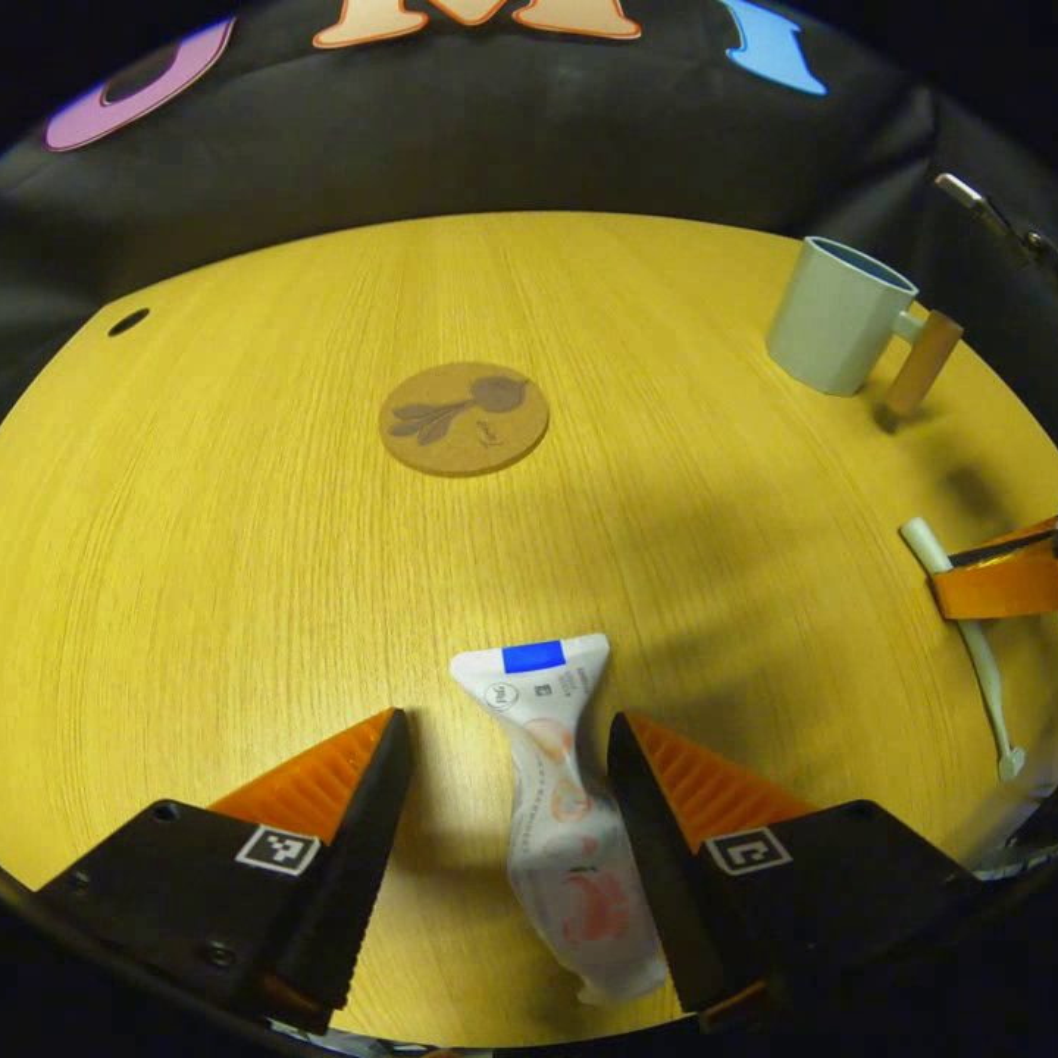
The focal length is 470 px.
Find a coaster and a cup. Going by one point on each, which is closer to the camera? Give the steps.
Coaster: at (469, 413), depth ~ 21.8 cm
Cup: at (841, 318), depth ~ 18.9 cm
Comparison: 18.9 < 21.8
Closer: cup
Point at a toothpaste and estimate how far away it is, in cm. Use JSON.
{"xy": [528, 681], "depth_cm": 13.7}
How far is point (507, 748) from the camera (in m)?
0.14
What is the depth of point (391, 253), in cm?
34.9
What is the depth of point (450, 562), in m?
0.18
